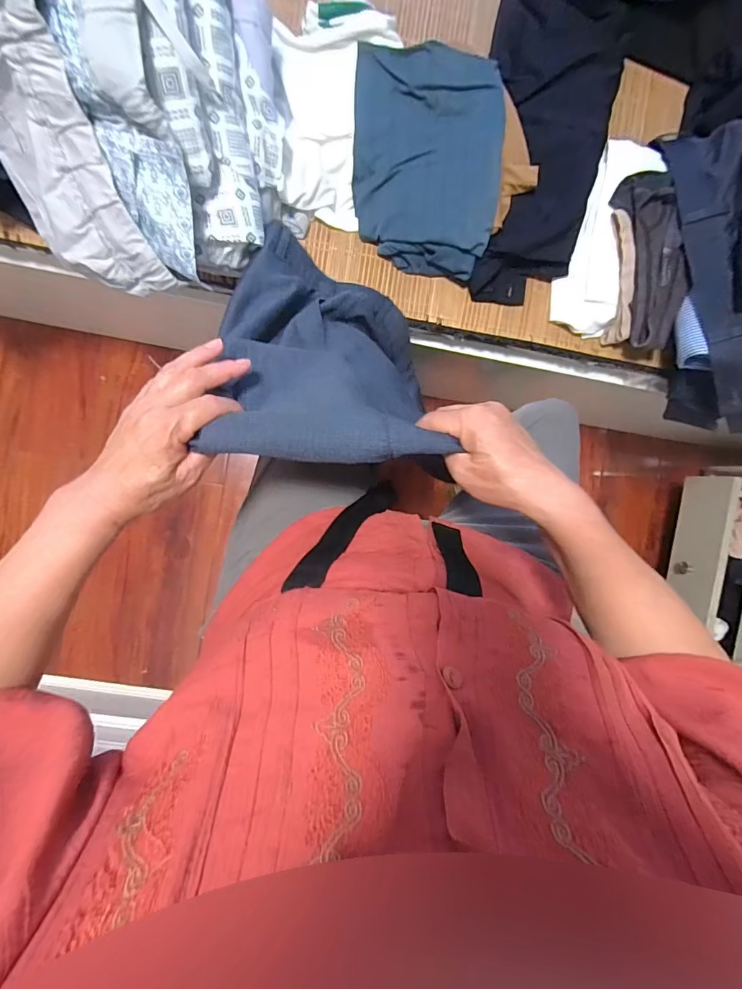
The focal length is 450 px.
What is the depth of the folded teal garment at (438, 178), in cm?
58.5
